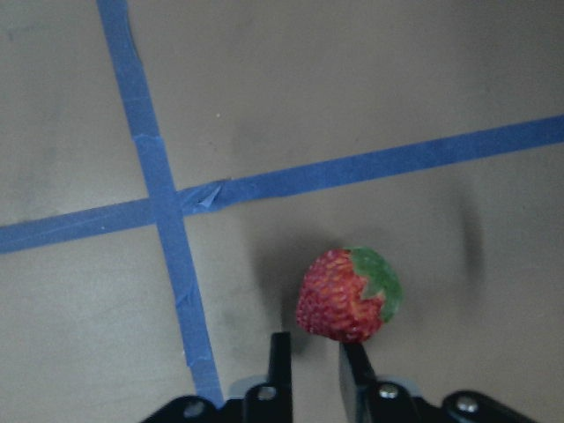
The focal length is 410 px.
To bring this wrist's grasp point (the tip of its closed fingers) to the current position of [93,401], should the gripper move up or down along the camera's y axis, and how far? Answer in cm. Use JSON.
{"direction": "down", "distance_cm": 1.9}

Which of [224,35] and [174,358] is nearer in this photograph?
[224,35]

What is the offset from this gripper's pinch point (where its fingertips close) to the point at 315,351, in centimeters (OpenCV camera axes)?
(0.1, -0.2, 0.5)

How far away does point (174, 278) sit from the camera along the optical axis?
15.8 cm

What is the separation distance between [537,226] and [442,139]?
52 mm

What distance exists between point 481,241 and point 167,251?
0.121 metres

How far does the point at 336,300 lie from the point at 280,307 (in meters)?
0.031

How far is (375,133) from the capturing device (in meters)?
0.151

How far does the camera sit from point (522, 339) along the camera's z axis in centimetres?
16.8

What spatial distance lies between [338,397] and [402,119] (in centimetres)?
11.5

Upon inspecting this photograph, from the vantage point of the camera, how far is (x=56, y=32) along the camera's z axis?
140 mm

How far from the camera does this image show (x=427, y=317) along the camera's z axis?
165mm

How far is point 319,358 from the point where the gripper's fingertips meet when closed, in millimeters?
6

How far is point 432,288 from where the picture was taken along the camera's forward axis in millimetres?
162

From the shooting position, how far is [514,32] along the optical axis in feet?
0.479

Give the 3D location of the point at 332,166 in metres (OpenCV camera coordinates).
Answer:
(0.018, -0.017, 0.152)

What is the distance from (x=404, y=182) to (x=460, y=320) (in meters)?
0.062

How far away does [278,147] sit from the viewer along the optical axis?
5.91 inches

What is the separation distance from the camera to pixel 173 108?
14.6 cm

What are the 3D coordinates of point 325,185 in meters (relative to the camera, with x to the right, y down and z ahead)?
(0.016, -0.010, 0.153)

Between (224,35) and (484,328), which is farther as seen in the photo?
(484,328)

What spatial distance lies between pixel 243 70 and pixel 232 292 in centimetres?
8.3

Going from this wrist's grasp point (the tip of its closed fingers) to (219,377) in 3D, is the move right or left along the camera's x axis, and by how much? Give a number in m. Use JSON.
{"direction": "left", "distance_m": 0.038}

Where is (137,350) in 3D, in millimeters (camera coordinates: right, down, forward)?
(-58, 55, 162)

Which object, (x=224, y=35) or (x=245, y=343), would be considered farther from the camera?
(x=245, y=343)
